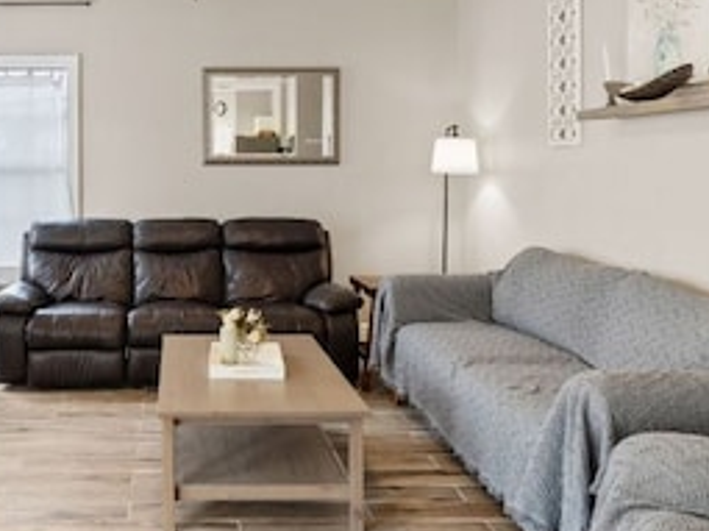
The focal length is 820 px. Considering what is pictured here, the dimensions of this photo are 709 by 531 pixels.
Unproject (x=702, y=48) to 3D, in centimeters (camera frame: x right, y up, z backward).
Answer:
(128, 85, -341)

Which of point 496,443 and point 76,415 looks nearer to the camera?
point 496,443

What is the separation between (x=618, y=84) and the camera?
3.75m

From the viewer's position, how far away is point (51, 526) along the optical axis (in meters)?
2.87

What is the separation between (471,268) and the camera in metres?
5.90

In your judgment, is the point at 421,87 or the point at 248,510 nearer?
the point at 248,510

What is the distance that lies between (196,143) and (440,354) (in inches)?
103

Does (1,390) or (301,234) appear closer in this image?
(1,390)

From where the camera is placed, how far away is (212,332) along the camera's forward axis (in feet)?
15.7

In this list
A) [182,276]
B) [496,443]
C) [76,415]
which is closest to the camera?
[496,443]

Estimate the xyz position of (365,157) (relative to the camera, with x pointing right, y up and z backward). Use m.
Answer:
(0.05, 0.78, -5.91)

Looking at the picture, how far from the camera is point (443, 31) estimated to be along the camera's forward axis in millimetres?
5950

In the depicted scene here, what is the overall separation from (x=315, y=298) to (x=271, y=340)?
0.99 metres

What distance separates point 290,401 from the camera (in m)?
3.04

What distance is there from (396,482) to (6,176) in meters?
3.52

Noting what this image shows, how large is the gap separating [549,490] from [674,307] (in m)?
0.97

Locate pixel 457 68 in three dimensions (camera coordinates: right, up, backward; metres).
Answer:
(0.69, 1.42, -6.00)

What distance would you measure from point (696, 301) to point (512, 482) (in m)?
0.94

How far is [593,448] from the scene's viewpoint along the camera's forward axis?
254 centimetres

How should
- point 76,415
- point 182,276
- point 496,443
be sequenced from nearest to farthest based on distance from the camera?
point 496,443 < point 76,415 < point 182,276

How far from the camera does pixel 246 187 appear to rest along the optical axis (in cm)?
578

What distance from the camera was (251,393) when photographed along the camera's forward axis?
313cm

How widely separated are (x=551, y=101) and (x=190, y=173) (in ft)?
7.92
